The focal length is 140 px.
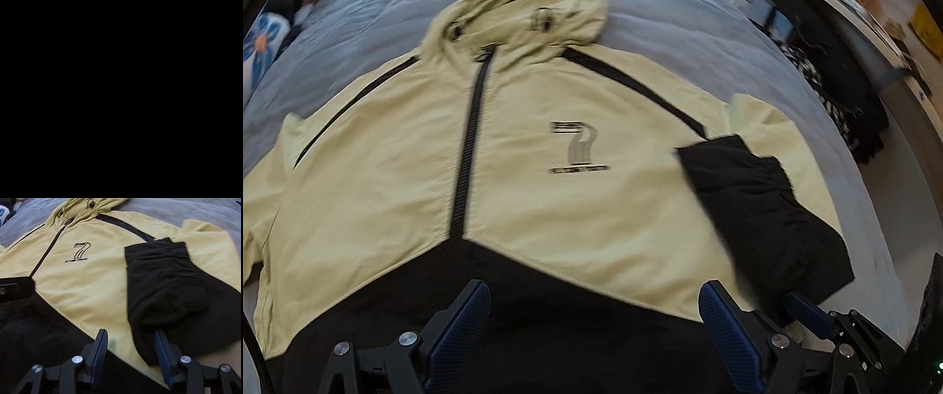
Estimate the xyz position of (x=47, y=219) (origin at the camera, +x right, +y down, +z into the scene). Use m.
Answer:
(-0.258, -0.259, 0.382)

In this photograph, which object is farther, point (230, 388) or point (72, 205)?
point (72, 205)

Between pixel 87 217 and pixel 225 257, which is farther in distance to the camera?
pixel 87 217

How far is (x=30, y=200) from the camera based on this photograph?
2.820 ft

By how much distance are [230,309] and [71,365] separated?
0.175 meters

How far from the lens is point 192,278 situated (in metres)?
0.153

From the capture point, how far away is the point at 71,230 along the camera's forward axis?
0.325m

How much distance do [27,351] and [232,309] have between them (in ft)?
0.865

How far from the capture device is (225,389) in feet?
0.140

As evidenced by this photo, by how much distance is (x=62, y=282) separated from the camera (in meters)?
0.219

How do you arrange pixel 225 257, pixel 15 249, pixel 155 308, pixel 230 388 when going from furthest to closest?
pixel 15 249, pixel 225 257, pixel 155 308, pixel 230 388

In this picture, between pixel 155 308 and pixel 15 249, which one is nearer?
pixel 155 308

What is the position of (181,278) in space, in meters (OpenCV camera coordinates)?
(0.073, -0.022, 0.155)

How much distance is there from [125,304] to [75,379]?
123 millimetres

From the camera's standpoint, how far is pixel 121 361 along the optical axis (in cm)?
13.1

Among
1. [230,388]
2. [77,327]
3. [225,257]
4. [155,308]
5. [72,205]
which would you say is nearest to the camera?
[230,388]

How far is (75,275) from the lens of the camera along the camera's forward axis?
8.83 inches

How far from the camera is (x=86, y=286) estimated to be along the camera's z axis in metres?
0.205

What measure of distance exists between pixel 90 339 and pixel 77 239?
237 millimetres

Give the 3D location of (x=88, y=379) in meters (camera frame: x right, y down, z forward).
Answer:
(-0.018, 0.045, 0.065)

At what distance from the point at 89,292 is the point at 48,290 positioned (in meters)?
0.082

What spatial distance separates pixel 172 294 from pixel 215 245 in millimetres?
177

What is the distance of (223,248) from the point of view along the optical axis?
20.3 cm
